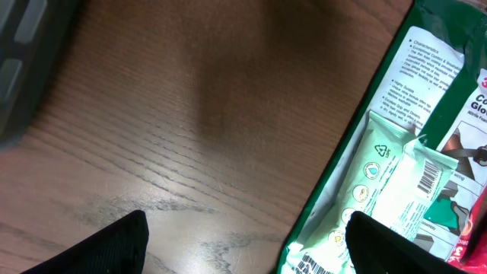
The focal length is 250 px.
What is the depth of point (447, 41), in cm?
19.6
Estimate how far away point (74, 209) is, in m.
0.193
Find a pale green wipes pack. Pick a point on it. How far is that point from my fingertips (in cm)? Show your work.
Where the fingertips would meet: pixel (242, 225), depth ≈ 9.5 cm
Pale green wipes pack: pixel (399, 171), depth ≈ 18.5 cm
Ahead = object depth − fingertip depth = 18.5 − 9.5 = 9.0 cm
Right of the fingertips ≈ 11.8 cm
Down from the fingertips ≈ -0.8 cm
Straight-line distance = √(ahead² + right² + down²) = √(9.0² + 11.8² + (-0.8)²) = 14.9 cm
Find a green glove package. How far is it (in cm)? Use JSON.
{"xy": [427, 93], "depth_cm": 19.8}
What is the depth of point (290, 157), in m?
0.207
